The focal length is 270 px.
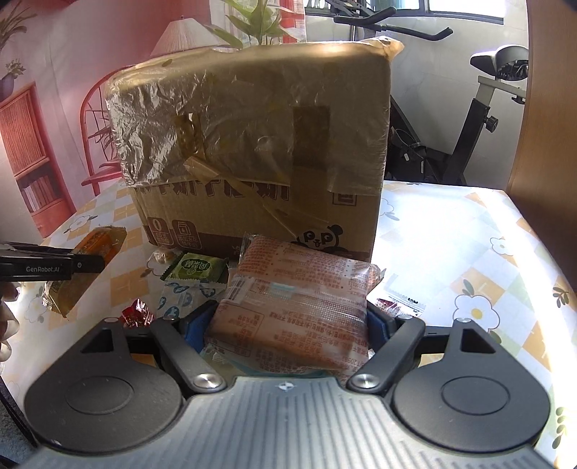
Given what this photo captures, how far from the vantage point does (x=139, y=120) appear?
0.733 feet

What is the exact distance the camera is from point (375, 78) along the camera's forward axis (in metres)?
0.16

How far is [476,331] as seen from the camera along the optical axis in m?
0.07

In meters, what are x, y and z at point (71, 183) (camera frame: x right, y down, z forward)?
(-0.766, -0.193, 0.719)

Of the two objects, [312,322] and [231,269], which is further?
[231,269]

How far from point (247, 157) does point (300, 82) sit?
0.08 m

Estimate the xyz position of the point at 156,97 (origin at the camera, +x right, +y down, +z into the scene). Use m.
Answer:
(-0.120, -0.129, 0.204)

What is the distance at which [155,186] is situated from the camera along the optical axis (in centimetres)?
27.2

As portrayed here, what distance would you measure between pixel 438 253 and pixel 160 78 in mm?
349

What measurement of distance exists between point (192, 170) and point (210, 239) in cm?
9.7

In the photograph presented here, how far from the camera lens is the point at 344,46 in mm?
149

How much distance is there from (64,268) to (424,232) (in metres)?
0.40

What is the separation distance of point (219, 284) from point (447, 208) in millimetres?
350

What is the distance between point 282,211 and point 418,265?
164 mm

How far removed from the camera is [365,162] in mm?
196

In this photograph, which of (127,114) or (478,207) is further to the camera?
(478,207)

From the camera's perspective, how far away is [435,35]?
2.498 ft

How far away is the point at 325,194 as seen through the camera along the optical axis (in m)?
0.22

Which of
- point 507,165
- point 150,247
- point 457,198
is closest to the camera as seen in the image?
point 150,247

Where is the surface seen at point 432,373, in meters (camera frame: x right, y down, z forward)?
(0.037, 0.034, 0.054)

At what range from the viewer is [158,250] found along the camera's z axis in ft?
1.04

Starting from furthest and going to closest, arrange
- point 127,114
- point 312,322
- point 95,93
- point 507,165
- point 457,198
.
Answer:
point 507,165 → point 95,93 → point 457,198 → point 127,114 → point 312,322
